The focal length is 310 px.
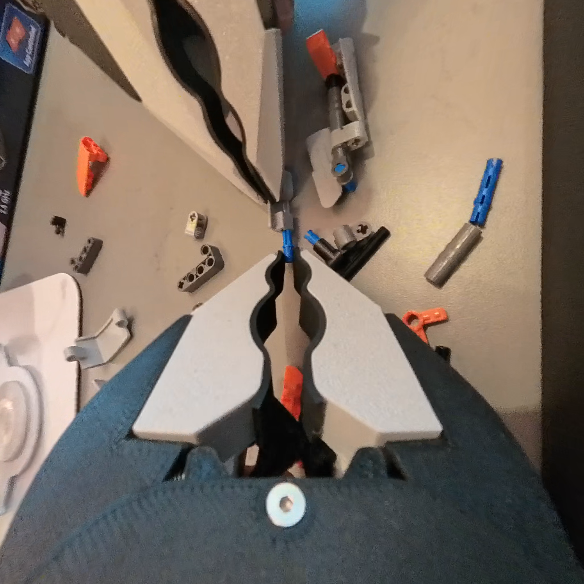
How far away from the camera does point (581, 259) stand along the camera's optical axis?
91 mm

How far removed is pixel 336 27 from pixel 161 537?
8.05 inches

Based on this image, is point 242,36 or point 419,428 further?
point 242,36

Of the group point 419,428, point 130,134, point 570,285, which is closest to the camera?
point 419,428

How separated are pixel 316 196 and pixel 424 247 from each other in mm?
56

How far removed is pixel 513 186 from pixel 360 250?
0.058 m

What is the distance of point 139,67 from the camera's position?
11.4cm

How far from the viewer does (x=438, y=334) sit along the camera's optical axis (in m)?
0.121

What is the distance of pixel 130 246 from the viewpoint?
8.60 inches

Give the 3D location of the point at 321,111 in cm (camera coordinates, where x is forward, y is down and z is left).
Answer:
(15.5, -9.0, -1.5)

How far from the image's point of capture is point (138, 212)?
21.8cm

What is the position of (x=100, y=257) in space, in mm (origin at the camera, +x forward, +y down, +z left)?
(234, -26, 144)

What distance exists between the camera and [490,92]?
0.392 ft

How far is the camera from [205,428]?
64 mm

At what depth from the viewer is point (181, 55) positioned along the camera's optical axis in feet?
0.389

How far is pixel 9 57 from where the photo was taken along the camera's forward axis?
0.295 metres

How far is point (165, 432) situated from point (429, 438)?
53 millimetres

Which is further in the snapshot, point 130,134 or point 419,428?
point 130,134

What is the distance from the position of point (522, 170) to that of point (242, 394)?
0.122 m

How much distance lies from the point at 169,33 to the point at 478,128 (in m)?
0.121

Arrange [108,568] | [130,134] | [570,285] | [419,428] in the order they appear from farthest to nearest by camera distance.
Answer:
[130,134] > [570,285] > [419,428] > [108,568]

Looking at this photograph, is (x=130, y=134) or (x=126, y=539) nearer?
(x=126, y=539)

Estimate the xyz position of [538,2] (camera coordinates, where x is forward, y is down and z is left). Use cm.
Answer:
(11.4, -10.7, -9.1)
